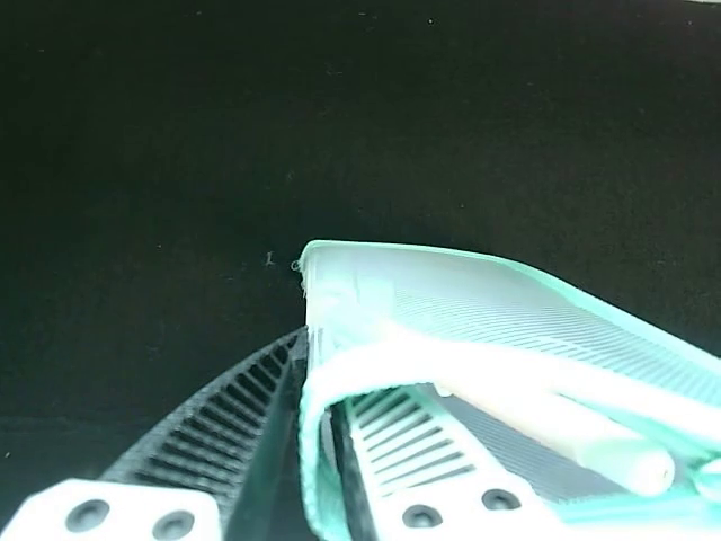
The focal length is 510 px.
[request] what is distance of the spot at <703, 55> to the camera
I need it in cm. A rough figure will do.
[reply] Roughly 26 centimetres
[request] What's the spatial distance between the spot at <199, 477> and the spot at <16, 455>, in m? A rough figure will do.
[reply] Roughly 0.21 metres
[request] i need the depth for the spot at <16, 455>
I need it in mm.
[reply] Roughly 242 millimetres
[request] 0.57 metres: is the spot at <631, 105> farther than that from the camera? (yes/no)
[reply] No
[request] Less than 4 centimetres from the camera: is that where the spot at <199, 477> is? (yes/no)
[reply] No
